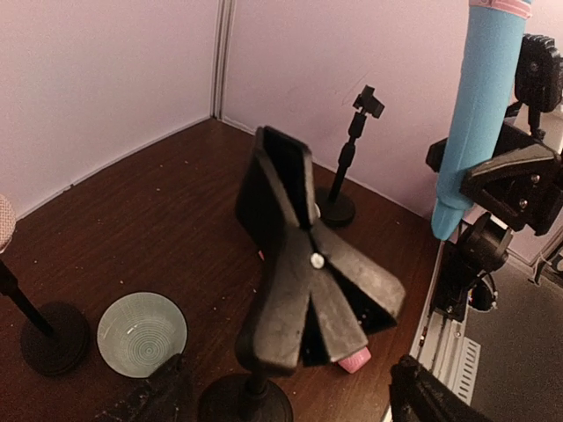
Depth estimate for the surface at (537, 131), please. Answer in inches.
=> About 6.5 inches from the camera.
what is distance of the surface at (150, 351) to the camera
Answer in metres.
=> 0.316 metres or so.
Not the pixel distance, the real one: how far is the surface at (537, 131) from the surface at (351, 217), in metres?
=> approx 0.422 metres
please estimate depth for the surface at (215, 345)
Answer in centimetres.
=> Depth: 35.8 centimetres.
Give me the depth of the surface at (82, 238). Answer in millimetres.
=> It's about 432 millimetres away.
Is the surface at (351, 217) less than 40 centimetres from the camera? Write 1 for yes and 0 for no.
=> 0
